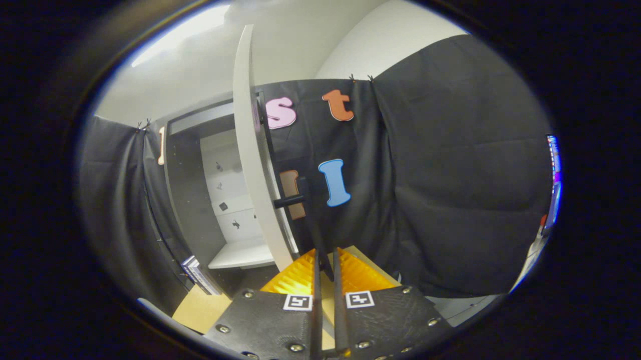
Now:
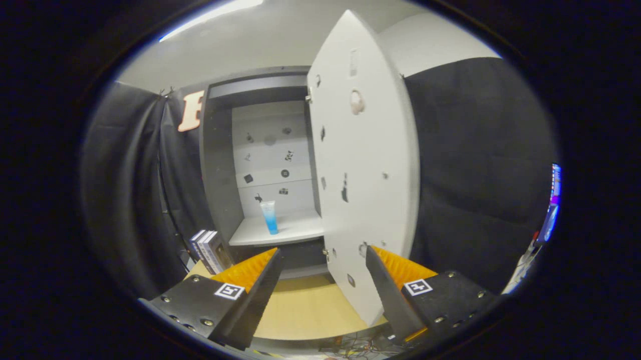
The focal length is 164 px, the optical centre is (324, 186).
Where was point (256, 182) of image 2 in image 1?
[231, 209]
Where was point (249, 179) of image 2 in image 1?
[224, 206]
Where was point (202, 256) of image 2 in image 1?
[195, 279]
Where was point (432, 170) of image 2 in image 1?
[415, 171]
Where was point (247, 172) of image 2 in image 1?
[221, 200]
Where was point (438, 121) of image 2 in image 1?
[413, 118]
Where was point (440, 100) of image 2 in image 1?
[410, 95]
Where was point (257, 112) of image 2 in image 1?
[223, 139]
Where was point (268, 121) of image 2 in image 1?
[233, 147]
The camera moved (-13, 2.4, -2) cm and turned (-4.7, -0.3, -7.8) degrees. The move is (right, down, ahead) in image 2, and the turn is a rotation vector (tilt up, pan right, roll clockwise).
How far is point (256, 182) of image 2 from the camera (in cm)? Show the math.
Same point in image 1: (231, 209)
Lens distortion: too large to triangulate
Depth ≈ 70.4 cm
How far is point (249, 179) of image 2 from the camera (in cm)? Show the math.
Same point in image 1: (224, 206)
Lens distortion: too large to triangulate
Depth ≈ 69.4 cm
